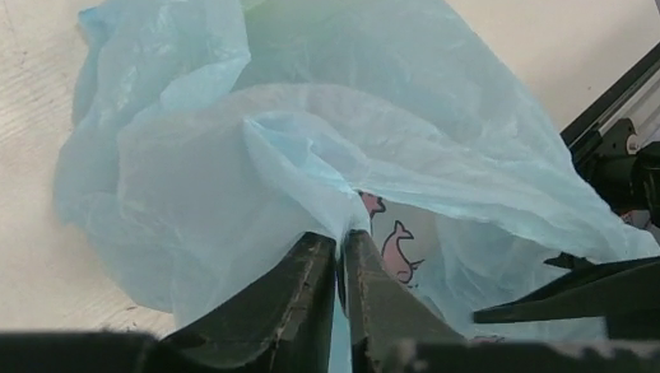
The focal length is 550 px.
Prompt: Camera distance of the point at x=287, y=69?
Response: Roughly 42.3cm.

Prompt: distance from the point at x=287, y=69 to the point at x=59, y=55?
Response: I'd say 15.5cm.

Prompt: What's the z-distance of the point at x=562, y=233 from the camera?
Response: Roughly 26.4cm.

Prompt: Is it the point at x=640, y=354 or the point at x=640, y=332 that's closer to the camera?
Response: The point at x=640, y=354 is nearer.

Prompt: Which is at less depth: the point at x=59, y=55 or the point at x=624, y=43?
Response: The point at x=59, y=55 is nearer the lens.

Prompt: how far away is the point at x=45, y=301 from the camera in this shot
Response: Around 35.6cm.

Prompt: How far is the point at x=640, y=354 from the point at x=45, y=301?
Response: About 38.5cm apart.

